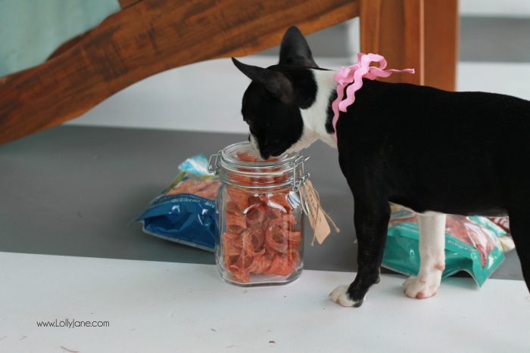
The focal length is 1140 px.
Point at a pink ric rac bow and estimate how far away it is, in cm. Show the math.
Position in the image: (357, 81)
Endpoints: (332, 106), (382, 57)
Span in the image = √((382 − 332)² + (106 − 57)²) = 70 px
True span ≈ 8.1 cm
Distance from the camera = focal length × true span / span in the image = 1140 × 8.1 / 70 = 131.9 cm
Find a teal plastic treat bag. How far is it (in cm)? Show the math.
Position in the image: (459, 246)
Endpoints: (387, 241), (502, 250)
Span in the image = √((502 − 387)² + (250 − 241)²) = 115 px
True span ≈ 14.6 cm
Distance from the camera = focal length × true span / span in the image = 1140 × 14.6 / 115 = 144.7 cm
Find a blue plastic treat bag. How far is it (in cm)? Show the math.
Position in the image: (185, 207)
Endpoints: (172, 240), (205, 156)
Span in the image = √((205 − 172)² + (240 − 156)²) = 90 px
True span ≈ 12.1 cm
Distance from the camera = focal length × true span / span in the image = 1140 × 12.1 / 90 = 153.3 cm
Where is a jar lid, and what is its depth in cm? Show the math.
Position in the image: (257, 168)
Endpoints: (209, 162), (308, 174)
Span in the image = √((308 − 209)² + (174 − 162)²) = 100 px
True span ≈ 12.2 cm
Distance from the camera = focal length × true span / span in the image = 1140 × 12.2 / 100 = 139.1 cm
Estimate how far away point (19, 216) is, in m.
1.587
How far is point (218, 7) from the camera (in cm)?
165.6
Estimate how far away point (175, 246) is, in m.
1.509
